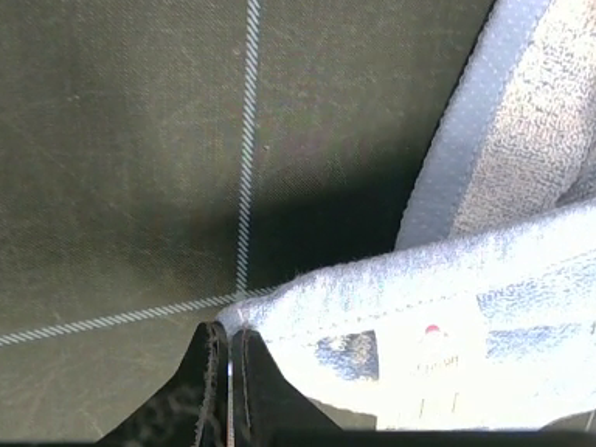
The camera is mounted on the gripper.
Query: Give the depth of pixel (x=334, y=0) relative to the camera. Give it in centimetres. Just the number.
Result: 17.1
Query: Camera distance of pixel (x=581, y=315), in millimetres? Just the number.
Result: 199
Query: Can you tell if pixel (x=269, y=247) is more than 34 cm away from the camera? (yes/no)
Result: No.
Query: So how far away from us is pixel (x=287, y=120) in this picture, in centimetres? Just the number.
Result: 17.7
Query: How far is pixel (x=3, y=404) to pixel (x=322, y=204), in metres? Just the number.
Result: 0.111
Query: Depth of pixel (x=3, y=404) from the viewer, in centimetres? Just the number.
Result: 16.3
